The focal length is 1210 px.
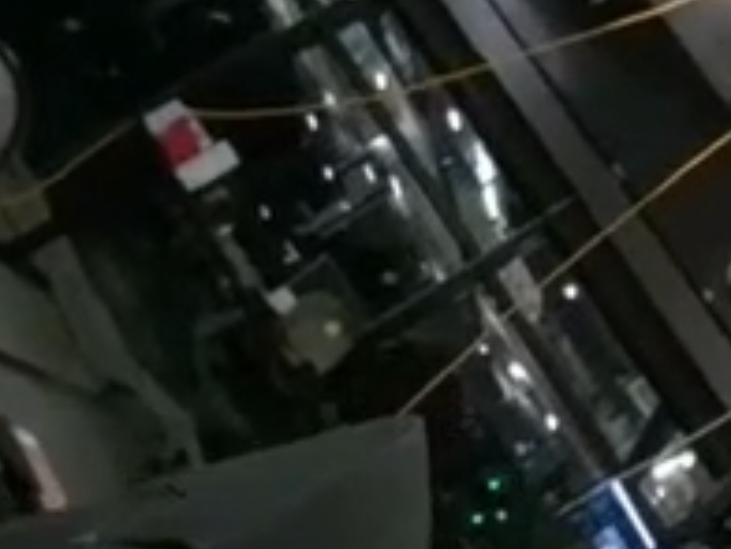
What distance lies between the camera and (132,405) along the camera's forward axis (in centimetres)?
493.1

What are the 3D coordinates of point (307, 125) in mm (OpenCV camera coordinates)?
(-224, -630, 5200)

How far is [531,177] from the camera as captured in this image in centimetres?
526.3

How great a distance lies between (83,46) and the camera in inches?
208.16

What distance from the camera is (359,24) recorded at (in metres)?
5.387

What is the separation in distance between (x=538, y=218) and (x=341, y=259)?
2.855ft

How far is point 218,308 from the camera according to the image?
5043mm

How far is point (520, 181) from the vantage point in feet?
17.234

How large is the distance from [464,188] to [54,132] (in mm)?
1695

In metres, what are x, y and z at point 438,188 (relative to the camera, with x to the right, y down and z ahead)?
(0.326, -0.367, 5.195)

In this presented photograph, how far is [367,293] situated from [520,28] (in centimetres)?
144.2

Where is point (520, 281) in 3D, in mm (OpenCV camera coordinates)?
(665, 32, 5086)

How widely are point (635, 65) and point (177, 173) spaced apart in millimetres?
2101

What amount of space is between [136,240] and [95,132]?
0.484 metres

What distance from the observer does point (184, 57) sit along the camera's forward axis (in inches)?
207.53

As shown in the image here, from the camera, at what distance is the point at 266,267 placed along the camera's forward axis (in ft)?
16.465

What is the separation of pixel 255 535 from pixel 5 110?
4080mm

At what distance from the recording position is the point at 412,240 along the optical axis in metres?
5.111
